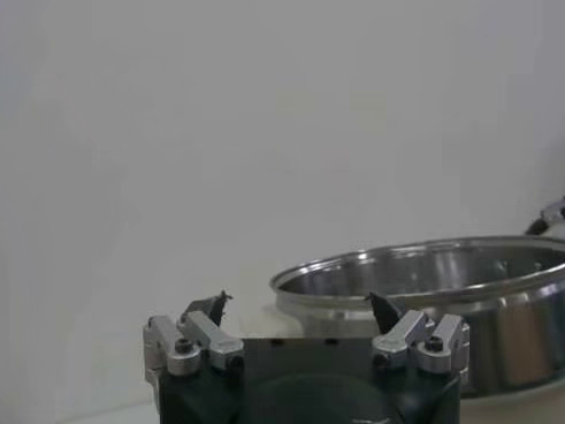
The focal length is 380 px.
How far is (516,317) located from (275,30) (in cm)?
62.5

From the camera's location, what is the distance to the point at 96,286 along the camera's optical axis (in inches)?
25.01

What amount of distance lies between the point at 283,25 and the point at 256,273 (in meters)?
0.46

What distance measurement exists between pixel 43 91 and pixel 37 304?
0.35 metres

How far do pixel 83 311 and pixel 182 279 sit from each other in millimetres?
171

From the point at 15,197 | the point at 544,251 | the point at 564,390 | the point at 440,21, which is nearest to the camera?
the point at 564,390

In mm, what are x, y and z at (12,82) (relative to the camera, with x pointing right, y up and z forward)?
(-433, 207, 595)

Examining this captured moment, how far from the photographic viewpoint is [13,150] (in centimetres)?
59.9

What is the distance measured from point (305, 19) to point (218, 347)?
2.278ft

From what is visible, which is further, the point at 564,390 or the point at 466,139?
the point at 466,139

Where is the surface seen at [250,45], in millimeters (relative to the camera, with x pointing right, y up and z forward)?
(-59, 300, 684)

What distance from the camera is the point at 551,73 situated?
837 millimetres

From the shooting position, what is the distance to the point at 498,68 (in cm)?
80.5

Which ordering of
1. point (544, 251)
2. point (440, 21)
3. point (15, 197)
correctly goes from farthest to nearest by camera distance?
1. point (440, 21)
2. point (15, 197)
3. point (544, 251)

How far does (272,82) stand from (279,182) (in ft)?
0.60

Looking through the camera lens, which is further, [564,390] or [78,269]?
[78,269]

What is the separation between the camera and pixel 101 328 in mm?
639

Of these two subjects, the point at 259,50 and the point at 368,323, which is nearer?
the point at 368,323

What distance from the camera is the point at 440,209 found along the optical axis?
0.79m

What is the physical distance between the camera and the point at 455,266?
0.47 meters

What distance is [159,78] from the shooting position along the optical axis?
2.128 feet

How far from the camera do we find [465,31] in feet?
2.57

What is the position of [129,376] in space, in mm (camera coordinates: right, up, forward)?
(-268, -286, 652)
